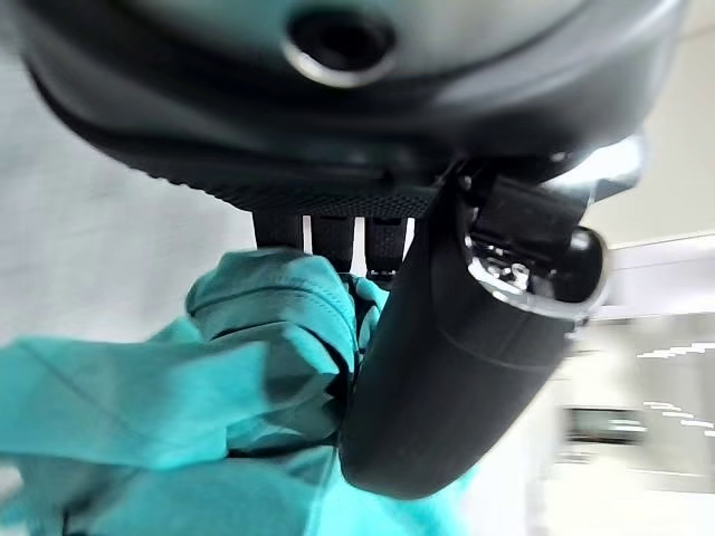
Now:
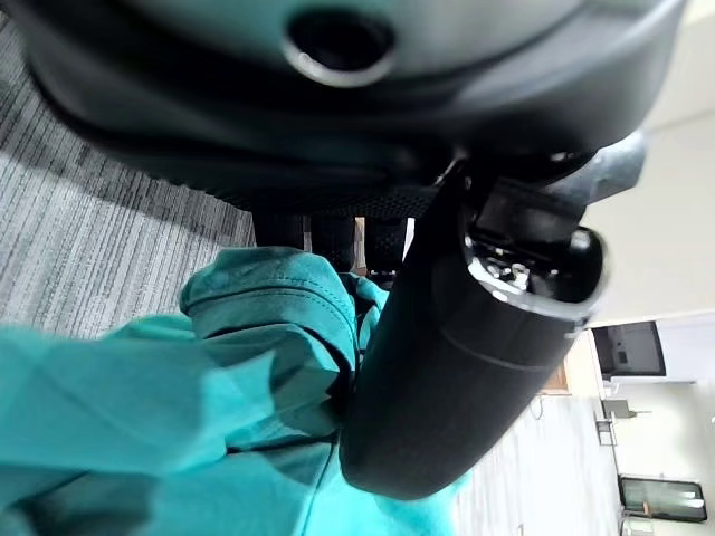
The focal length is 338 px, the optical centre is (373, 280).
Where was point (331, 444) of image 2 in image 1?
moved
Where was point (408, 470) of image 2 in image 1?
on the gripper
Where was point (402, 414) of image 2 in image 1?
on the gripper
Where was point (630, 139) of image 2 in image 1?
on the gripper
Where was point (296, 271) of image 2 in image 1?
moved
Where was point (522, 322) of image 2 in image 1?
on the gripper
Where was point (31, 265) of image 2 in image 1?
out of view
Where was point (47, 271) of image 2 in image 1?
out of view
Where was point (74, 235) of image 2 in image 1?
out of view
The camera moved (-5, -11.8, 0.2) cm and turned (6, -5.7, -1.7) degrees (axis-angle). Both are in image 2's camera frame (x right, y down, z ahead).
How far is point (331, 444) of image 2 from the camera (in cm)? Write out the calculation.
In image 1: it moved, so can't triangulate
Depth ≈ 9.8 cm
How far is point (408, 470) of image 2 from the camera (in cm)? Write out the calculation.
In image 1: it moves with the camera, so can't triangulate
Depth ≈ 9.2 cm
